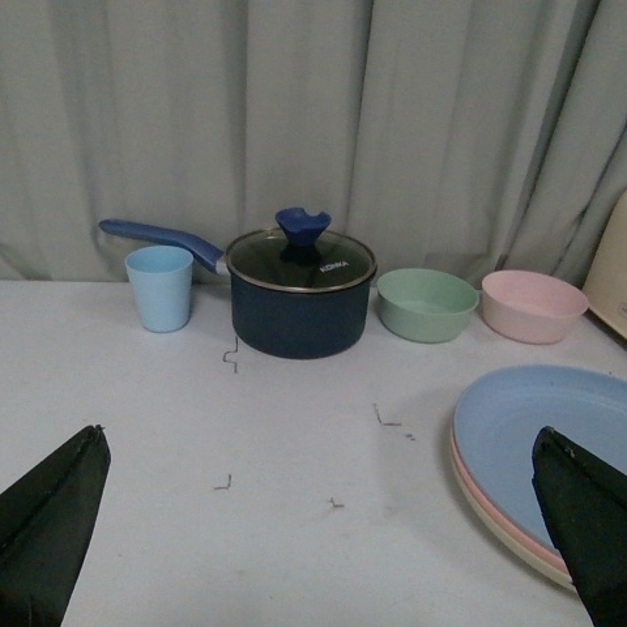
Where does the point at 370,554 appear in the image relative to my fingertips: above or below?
In the image, the point at 370,554 is below the fingertips.
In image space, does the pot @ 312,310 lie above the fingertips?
Yes.
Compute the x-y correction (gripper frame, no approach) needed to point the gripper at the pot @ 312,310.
The gripper should go 0.044 m to the right and 0.189 m down.
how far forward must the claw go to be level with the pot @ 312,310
0.391 m more.
